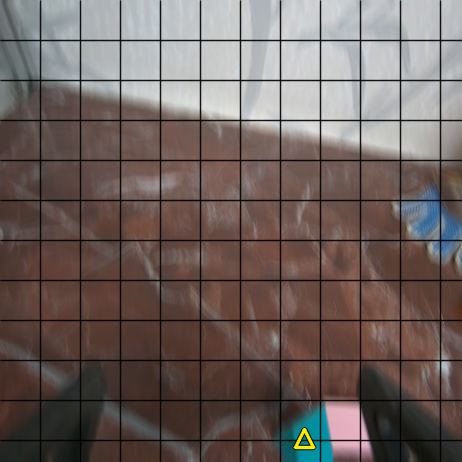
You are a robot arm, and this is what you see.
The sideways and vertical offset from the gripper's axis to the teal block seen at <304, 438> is 5.0 centimetres to the right and 10.5 centimetres down.
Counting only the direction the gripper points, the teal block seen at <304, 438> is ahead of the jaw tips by 3.3 centimetres.
